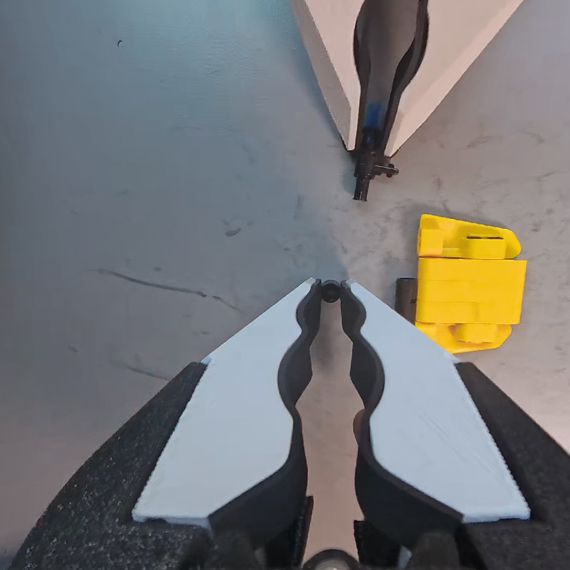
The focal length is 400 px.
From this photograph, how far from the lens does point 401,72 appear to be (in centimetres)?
11.8

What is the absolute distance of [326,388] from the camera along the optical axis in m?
0.160

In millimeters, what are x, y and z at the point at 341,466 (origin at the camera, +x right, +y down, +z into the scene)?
(26, 79, 163)

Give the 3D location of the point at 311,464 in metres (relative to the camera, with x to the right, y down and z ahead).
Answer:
(0.013, 0.078, 0.165)

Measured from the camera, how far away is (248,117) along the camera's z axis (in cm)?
15.2

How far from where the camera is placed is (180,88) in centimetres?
15.4

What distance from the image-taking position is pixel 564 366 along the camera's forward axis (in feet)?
0.472

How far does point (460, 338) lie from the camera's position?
143 millimetres

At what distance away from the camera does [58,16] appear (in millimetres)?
157

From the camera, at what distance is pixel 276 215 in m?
0.155

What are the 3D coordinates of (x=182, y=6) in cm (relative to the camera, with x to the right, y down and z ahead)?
(-3.1, -9.2, 15.1)

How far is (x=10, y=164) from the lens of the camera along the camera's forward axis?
0.549 ft
